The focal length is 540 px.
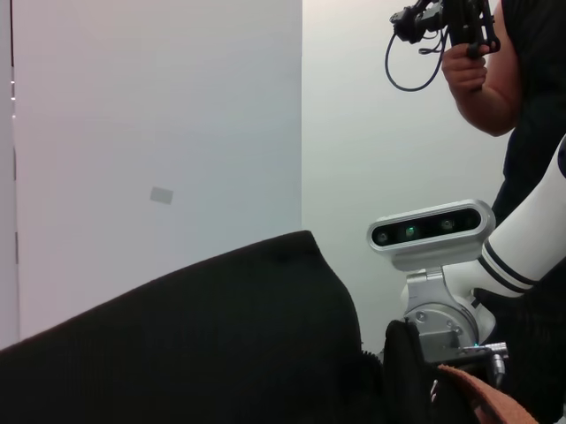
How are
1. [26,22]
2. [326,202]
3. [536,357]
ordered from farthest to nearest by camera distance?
[326,202], [536,357], [26,22]

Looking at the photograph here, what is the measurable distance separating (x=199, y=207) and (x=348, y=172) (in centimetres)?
127.4

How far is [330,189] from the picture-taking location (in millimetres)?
1980

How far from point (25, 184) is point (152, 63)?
0.241m

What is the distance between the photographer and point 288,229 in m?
0.786

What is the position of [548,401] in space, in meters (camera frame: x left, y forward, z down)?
(-0.533, 1.067, 0.369)

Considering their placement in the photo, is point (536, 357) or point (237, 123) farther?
point (536, 357)

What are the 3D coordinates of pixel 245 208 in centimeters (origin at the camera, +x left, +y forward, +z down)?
(4.6, 77.6, -0.9)

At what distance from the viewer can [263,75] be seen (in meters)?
0.770

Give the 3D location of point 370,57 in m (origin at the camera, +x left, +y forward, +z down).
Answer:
(-0.337, 1.945, -0.564)

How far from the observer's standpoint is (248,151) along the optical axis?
0.773 m

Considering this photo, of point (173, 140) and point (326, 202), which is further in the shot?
point (326, 202)

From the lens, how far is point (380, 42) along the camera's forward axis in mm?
1944

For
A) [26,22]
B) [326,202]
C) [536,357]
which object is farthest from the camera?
[326,202]

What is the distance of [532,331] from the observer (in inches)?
40.84

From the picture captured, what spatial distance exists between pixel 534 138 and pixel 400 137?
95.3 centimetres

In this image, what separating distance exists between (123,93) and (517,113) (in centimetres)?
77.4

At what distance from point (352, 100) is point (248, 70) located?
49.16 inches

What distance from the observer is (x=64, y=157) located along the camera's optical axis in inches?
29.43

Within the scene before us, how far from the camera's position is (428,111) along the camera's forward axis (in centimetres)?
198.3

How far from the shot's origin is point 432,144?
6.545ft

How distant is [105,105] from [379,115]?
1382mm

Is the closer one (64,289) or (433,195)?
(64,289)
